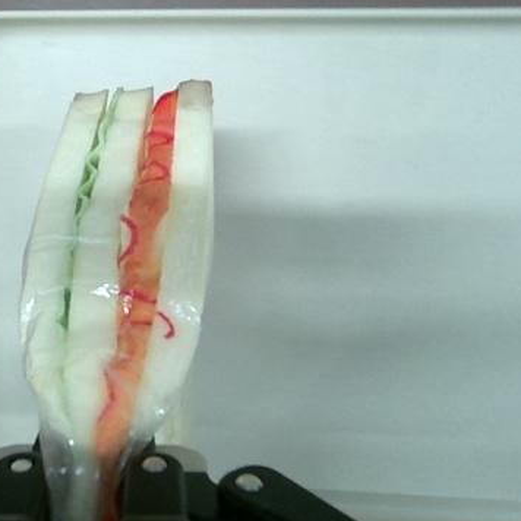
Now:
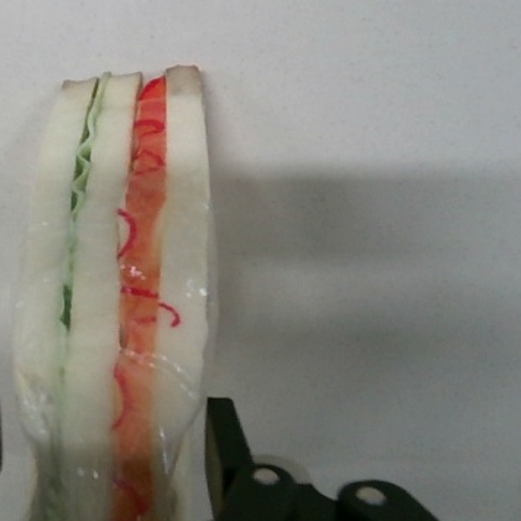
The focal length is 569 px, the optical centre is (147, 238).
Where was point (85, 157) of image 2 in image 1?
moved
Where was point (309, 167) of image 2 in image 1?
[486, 220]
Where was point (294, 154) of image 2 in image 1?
[476, 211]
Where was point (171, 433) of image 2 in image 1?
moved
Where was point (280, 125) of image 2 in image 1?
[467, 190]
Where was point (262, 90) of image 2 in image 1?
[457, 165]
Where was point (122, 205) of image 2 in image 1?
moved
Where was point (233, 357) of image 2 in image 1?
[417, 356]
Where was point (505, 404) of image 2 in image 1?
out of view
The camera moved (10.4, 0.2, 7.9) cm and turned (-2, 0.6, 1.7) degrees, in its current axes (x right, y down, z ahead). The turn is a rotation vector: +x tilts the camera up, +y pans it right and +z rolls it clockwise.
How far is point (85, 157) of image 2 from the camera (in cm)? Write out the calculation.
Match in image 1: it moved, so can't triangulate
Estimated depth ≈ 17.1 cm
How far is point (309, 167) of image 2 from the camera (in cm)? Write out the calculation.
Match in image 1: (486, 220)
Lens distortion: small
Without the rotation = (486, 220) rotated by (2, -0.6, -1.7) degrees = (478, 190)
Parallax in x = 478 - 309 = 169 px
Pixels from centre = 478 - 147 = 331 px
Depth = (focal length × move right - pixels from centre × move ahead) / parallax = (569 × 10.4 - 331 × 7.9) / 169 = (5917.6 - 2614.9) / 169 = 3302.7 / 169 = 19.5 cm
